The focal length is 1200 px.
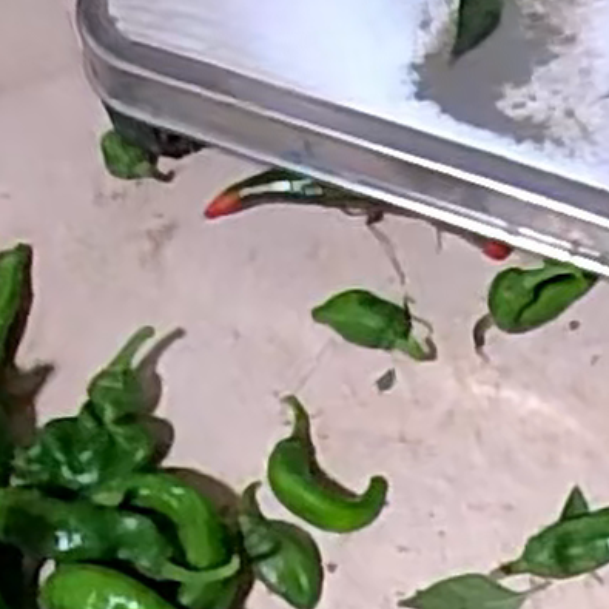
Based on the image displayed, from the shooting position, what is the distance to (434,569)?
1.451 feet

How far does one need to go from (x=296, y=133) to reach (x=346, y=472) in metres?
0.131

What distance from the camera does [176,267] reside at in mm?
507

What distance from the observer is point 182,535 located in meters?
0.435

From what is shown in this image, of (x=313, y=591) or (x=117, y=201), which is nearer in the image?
(x=313, y=591)

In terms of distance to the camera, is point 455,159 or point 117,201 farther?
point 117,201

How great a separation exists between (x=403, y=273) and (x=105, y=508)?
0.505ft

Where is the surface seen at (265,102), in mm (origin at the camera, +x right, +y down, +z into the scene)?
(-13, -71, 441)

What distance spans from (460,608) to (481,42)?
8.07 inches

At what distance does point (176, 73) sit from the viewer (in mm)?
446

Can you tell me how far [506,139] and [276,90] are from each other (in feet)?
0.276

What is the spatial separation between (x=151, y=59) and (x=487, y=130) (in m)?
0.124

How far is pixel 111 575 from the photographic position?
405 millimetres

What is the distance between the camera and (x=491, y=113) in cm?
42.3

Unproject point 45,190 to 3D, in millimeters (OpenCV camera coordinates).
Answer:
(-110, -47, 530)

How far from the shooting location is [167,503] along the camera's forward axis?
0.440 metres

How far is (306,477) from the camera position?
452 millimetres

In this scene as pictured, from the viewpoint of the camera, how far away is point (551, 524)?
1.460ft

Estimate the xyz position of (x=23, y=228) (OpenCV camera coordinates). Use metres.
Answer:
(-0.117, -0.031, 0.522)

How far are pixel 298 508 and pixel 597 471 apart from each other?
0.117 meters
